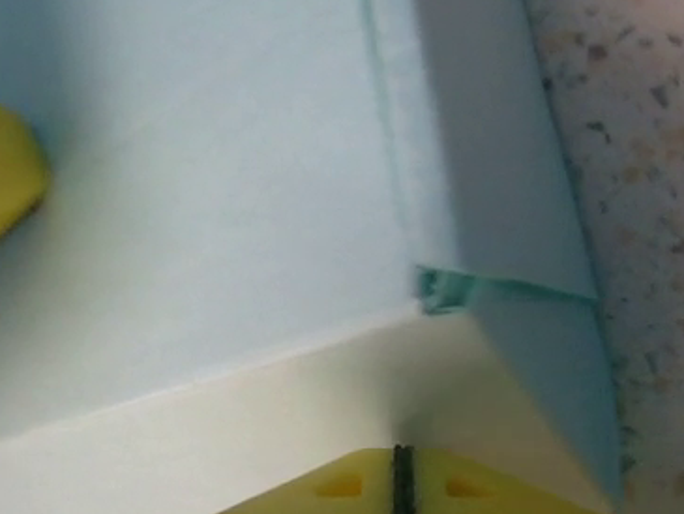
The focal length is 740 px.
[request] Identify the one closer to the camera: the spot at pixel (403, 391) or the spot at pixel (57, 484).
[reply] the spot at pixel (403, 391)
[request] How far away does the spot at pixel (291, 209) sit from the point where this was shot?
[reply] roughly 8.9 centimetres
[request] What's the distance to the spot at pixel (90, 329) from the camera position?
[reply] roughly 11.2 centimetres
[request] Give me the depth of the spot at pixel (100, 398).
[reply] roughly 10.8 centimetres
